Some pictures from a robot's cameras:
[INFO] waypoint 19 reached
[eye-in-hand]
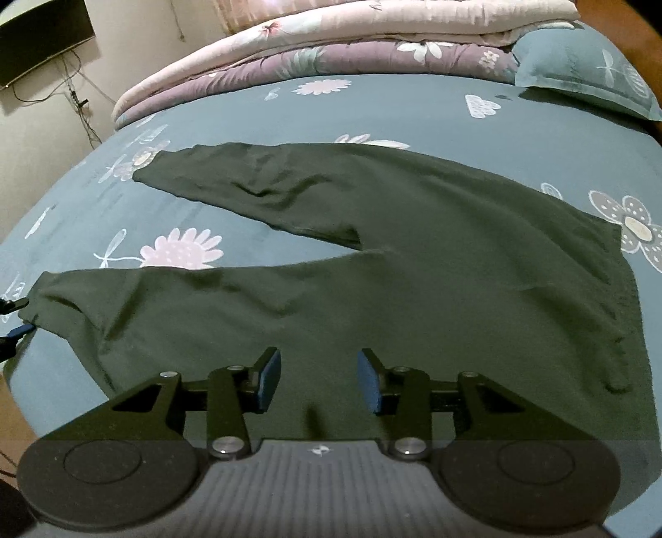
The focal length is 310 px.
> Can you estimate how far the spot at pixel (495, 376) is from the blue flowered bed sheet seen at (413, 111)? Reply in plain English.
It comes to 0.482 m.
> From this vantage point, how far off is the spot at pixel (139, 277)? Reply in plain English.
Depth: 0.317 m.
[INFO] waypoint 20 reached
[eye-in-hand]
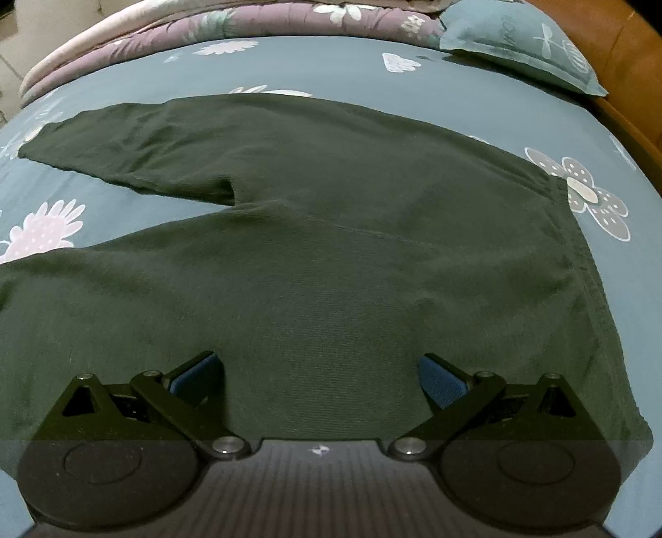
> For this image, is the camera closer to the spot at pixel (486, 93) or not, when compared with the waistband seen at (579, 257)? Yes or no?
no
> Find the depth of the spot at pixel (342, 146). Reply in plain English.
About 0.245 m from the camera.
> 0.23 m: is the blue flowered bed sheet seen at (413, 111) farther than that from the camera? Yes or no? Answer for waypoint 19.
yes
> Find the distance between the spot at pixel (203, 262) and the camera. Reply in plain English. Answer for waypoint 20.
I'd estimate 0.168 m.
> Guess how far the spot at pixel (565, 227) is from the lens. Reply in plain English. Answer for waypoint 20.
Around 0.193 m.
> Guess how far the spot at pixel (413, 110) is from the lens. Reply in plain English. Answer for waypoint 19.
It's 0.485 m away.
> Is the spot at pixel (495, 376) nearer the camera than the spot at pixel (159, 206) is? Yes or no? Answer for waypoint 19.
yes
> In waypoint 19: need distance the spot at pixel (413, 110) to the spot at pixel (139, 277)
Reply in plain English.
0.520 m
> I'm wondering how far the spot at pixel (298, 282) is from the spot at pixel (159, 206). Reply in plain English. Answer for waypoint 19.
It's about 0.318 m.
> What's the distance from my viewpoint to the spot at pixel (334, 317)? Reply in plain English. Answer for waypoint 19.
Depth: 0.237 m.
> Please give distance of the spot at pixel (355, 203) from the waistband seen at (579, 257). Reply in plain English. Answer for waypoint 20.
Straight line: 0.180 m.
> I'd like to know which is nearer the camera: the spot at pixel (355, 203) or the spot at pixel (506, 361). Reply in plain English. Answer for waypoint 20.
Looks like the spot at pixel (506, 361).
